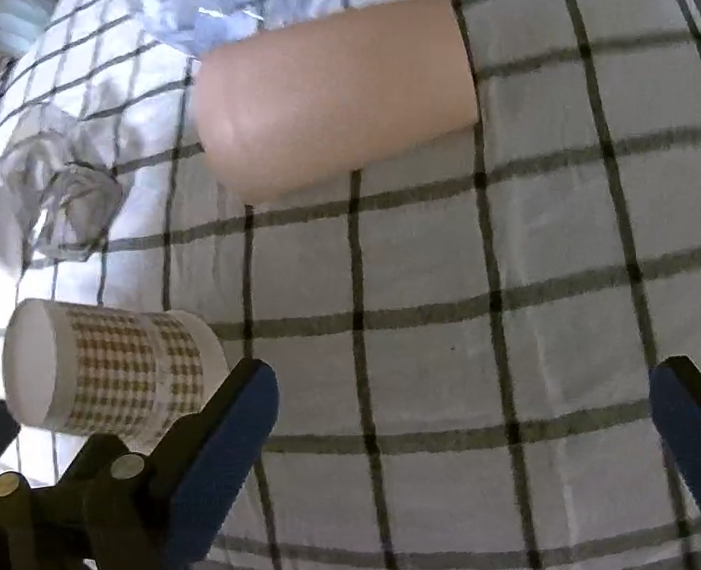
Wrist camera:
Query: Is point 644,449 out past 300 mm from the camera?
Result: no
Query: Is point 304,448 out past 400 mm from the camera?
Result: no
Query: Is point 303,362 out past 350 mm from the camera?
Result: no
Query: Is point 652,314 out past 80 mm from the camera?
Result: yes
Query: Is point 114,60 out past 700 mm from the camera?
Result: no
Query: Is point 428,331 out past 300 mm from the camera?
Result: no
